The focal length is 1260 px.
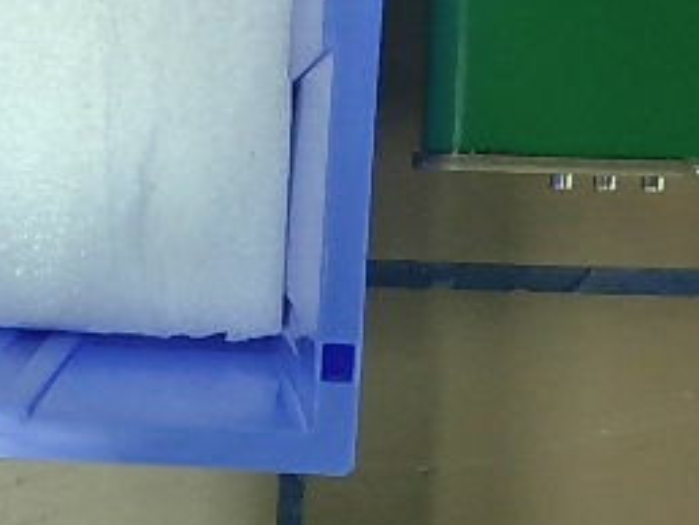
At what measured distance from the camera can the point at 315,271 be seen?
1.124 ft

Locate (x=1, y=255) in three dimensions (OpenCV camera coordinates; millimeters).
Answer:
(-117, -2, 415)

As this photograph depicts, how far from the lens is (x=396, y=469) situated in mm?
473

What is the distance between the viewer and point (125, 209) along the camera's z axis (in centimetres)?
41.9

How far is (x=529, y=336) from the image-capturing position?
18.70 inches

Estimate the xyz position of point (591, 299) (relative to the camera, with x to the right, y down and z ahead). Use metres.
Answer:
(0.088, 0.014, 0.477)

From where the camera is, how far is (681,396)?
0.48 meters

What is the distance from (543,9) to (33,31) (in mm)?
163

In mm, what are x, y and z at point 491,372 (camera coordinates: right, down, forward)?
(52, 41, 474)

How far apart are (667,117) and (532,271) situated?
0.10 meters

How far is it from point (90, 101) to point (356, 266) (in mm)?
137

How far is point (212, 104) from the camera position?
16.53 inches

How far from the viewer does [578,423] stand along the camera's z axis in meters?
0.48

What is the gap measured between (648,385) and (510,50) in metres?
0.16

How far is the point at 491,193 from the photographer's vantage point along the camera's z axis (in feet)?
1.54

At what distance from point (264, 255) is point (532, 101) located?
102 millimetres

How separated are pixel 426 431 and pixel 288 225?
102mm

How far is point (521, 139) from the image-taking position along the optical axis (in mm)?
392
